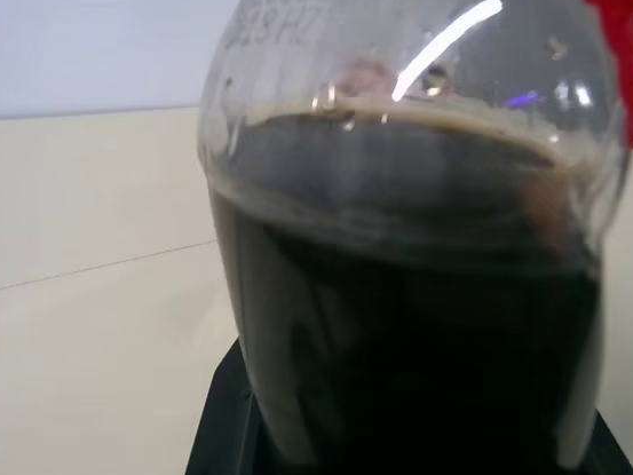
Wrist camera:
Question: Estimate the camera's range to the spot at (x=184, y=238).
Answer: 31 cm

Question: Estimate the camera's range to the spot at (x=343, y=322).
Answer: 13 cm

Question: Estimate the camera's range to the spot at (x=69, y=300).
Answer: 24 cm

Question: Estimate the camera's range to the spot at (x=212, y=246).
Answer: 30 cm

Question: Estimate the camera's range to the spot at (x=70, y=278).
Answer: 26 cm

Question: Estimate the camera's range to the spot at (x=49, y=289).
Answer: 25 cm

